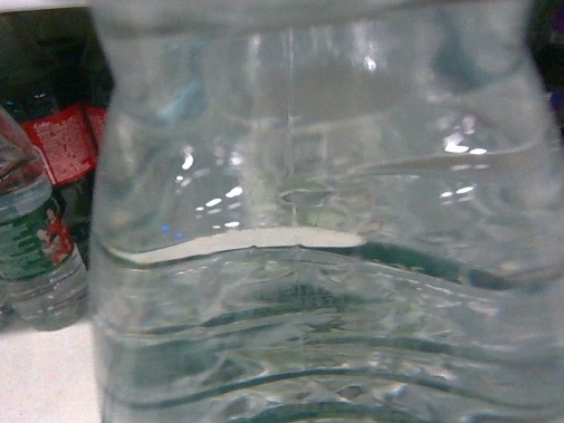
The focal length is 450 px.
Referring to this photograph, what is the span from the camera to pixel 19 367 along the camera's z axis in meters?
0.343

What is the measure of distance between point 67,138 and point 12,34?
0.085 m

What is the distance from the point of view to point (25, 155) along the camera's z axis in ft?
1.013

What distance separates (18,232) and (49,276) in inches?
1.83

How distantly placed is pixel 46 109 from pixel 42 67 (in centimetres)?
3.4

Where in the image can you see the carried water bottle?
(342, 279)

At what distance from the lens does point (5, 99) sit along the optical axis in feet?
1.092

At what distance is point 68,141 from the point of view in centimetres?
36.3

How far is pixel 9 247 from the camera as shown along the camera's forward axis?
1.040 feet

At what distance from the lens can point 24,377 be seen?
1.102 feet

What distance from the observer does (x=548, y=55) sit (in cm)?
35.5

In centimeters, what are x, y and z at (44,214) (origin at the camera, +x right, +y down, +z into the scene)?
(-17.7, 0.3, 32.6)

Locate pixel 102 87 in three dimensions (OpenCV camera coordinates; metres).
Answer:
(-0.140, -0.096, 0.346)

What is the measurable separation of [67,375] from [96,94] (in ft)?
0.728

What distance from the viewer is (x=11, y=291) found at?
0.341 meters
